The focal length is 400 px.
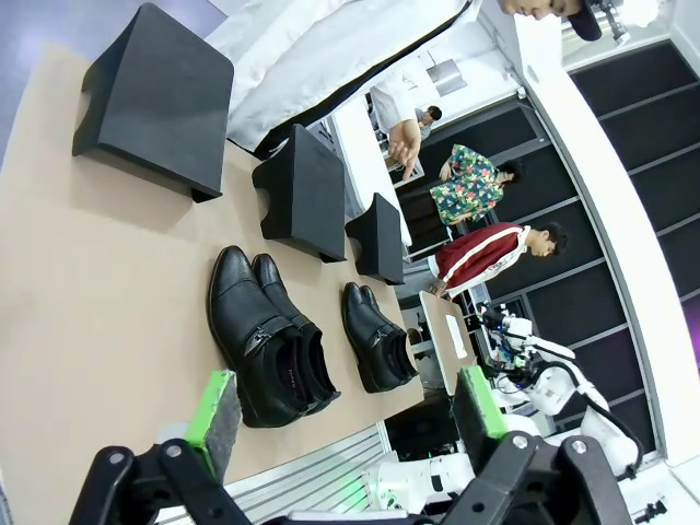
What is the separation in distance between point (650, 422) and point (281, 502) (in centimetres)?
469.8

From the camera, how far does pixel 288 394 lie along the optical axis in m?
0.492

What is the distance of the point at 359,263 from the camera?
3.669 feet

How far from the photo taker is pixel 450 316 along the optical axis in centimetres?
260.0

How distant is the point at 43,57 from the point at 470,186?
124.32 inches

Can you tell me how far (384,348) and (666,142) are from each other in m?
4.923

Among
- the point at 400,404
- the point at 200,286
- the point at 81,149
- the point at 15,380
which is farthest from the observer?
the point at 400,404

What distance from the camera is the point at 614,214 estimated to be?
3839mm

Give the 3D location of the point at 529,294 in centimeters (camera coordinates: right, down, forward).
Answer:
(219.5, 31.8, 447.8)

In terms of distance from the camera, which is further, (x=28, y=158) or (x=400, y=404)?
(x=400, y=404)

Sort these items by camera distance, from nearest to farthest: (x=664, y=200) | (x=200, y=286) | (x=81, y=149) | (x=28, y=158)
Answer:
(x=28, y=158)
(x=81, y=149)
(x=200, y=286)
(x=664, y=200)

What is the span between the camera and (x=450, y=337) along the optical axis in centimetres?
237.8

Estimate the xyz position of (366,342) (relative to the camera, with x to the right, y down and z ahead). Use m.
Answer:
(0.040, 0.168, 0.884)

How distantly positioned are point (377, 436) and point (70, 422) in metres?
0.999

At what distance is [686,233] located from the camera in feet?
10.938

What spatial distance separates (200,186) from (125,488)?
18.94 inches

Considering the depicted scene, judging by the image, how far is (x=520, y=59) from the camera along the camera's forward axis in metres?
4.268

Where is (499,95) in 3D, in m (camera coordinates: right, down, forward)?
(2.095, -2.414, 4.910)

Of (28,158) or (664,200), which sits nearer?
(28,158)

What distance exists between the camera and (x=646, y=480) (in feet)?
9.643

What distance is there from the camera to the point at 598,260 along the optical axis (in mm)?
4093

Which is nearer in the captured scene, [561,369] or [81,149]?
[81,149]

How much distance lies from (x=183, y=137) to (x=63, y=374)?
33.6 cm
